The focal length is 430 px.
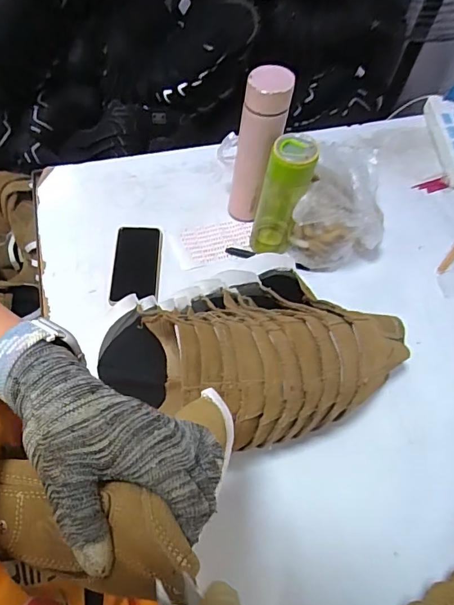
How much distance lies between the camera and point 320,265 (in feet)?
2.587

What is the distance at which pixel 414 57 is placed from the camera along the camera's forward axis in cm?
141.1

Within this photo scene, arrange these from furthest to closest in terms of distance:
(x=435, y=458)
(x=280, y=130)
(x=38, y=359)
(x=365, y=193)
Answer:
(x=365, y=193), (x=280, y=130), (x=435, y=458), (x=38, y=359)

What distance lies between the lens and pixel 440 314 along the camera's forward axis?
2.559ft

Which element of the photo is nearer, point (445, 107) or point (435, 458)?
point (435, 458)

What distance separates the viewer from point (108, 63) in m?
1.604

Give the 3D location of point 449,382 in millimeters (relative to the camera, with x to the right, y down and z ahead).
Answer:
(316, 131, 697)

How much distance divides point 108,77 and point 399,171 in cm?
110.8

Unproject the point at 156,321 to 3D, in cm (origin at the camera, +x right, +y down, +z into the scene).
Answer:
(-9.1, 2.8, 52.1)

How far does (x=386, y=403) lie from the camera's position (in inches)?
25.71

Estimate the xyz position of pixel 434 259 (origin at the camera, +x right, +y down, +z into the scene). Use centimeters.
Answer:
(33.7, -5.8, 84.3)

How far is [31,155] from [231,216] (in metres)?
0.990

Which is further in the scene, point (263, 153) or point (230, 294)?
point (263, 153)

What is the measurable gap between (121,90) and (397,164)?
3.431 ft

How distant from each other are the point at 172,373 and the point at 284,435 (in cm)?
16.0

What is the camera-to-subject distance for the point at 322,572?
519 millimetres

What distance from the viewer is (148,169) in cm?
92.3

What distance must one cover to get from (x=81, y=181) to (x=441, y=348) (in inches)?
27.80

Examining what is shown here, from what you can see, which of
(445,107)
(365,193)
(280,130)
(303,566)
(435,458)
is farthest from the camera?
(445,107)

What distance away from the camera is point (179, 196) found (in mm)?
872

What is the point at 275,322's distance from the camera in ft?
1.722

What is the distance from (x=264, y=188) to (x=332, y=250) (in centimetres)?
16.1
